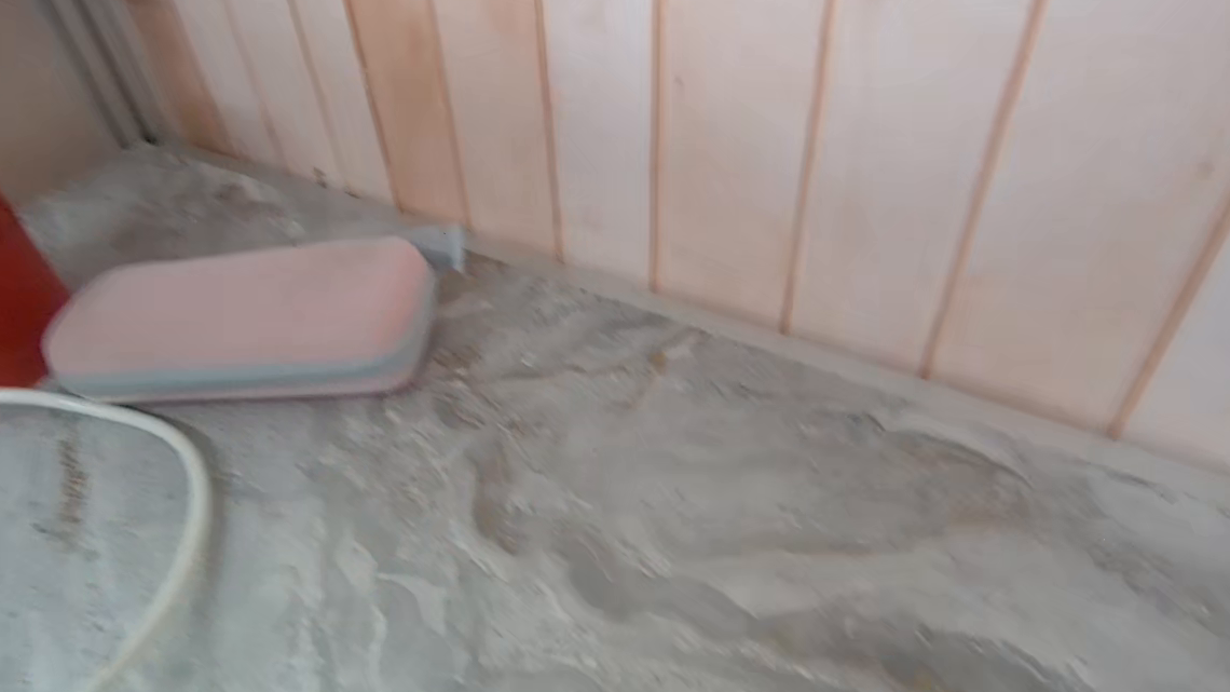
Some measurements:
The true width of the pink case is 0.070 meters.
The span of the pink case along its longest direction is 0.181 meters.
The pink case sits 0.330 meters from the camera.
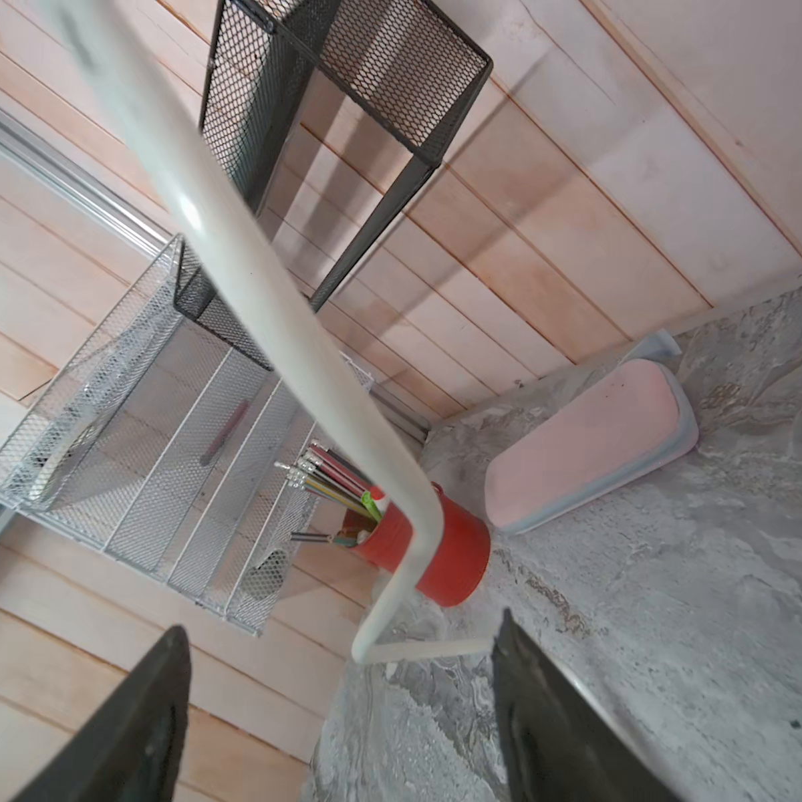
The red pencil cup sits 0.420 meters from the camera.
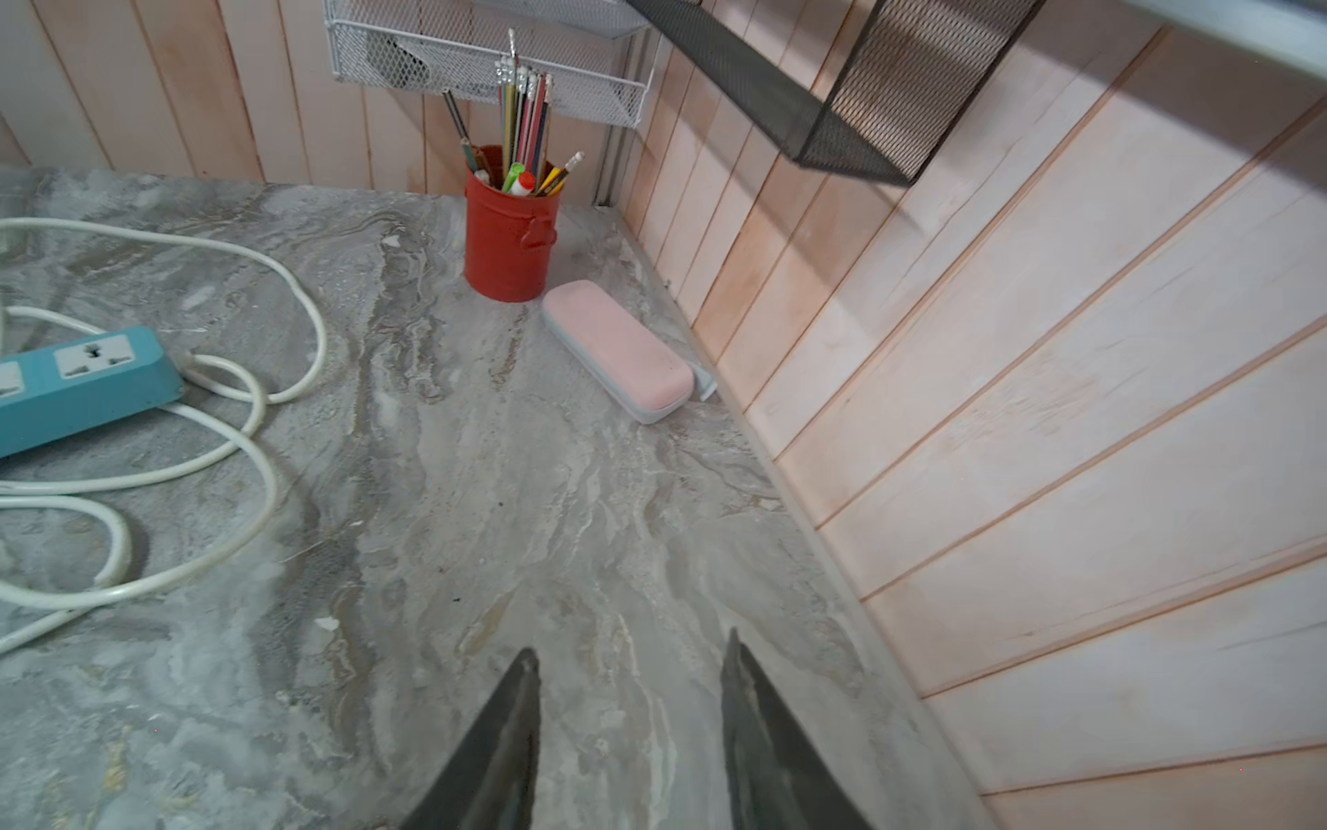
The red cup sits 0.455 meters from the camera.
